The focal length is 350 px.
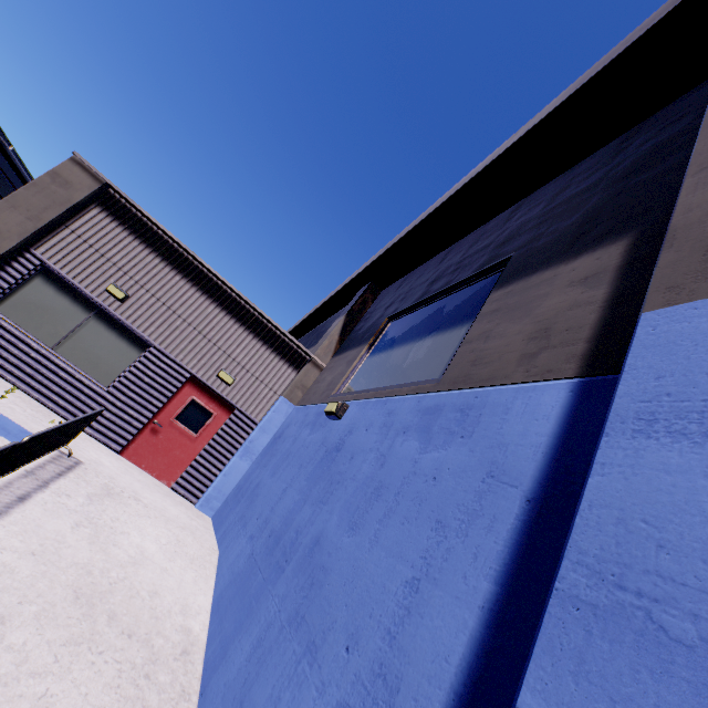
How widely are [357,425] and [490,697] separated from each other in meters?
3.98

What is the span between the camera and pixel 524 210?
259 inches

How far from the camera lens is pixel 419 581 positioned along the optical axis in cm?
269

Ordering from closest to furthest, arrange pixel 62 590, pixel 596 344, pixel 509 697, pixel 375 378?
pixel 509 697, pixel 596 344, pixel 62 590, pixel 375 378

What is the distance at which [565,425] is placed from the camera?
264 centimetres

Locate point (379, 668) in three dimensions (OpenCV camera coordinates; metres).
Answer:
(0.18, 2.17, 2.45)

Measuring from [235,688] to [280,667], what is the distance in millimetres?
760

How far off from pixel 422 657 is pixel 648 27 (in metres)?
7.42

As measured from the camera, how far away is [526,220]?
618cm

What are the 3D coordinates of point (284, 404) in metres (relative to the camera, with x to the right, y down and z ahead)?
(-1.99, 1.45, 10.20)

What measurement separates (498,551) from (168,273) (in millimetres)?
10085

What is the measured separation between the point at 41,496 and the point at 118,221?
733 cm

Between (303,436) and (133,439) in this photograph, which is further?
(133,439)

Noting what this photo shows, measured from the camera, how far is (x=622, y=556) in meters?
1.38

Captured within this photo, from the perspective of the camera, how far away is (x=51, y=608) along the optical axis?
3619mm

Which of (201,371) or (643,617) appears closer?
(643,617)

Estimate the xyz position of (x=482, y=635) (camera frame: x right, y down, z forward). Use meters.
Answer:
(0.76, 1.65, 2.08)

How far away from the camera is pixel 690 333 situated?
5.91 feet

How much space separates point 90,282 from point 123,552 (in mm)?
6873

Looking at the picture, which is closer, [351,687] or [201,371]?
[351,687]

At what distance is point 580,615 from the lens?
1360 millimetres

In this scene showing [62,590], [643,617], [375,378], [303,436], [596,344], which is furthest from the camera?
[303,436]

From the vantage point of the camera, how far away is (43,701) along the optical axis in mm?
2928
